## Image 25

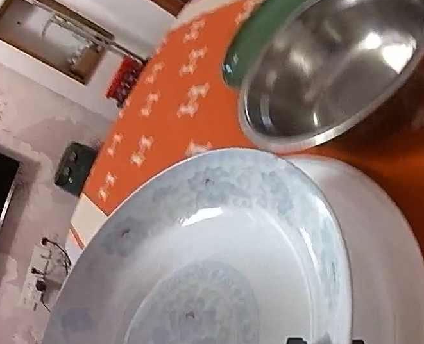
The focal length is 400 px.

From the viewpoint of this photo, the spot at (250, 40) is 425 mm away.
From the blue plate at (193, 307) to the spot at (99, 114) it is 1905 mm.
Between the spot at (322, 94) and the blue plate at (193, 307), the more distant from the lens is the spot at (322, 94).
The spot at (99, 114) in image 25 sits 1950 mm from the camera.
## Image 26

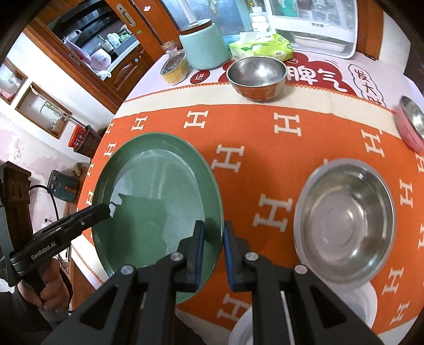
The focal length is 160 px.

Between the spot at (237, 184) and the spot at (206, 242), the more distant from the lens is the spot at (237, 184).
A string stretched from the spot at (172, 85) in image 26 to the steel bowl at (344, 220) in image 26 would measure 493 mm.
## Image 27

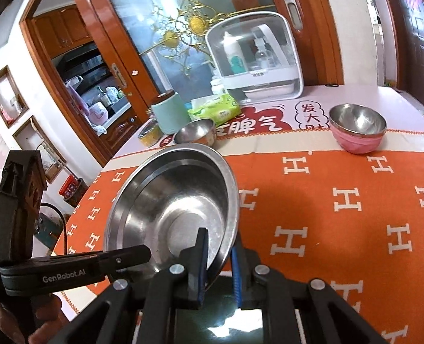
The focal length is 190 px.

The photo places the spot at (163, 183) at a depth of 200 mm.
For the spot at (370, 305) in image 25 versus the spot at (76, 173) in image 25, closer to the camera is the spot at (370, 305) in image 25.
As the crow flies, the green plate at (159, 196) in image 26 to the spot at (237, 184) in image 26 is 123 mm.
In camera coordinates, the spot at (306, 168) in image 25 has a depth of 237 mm.
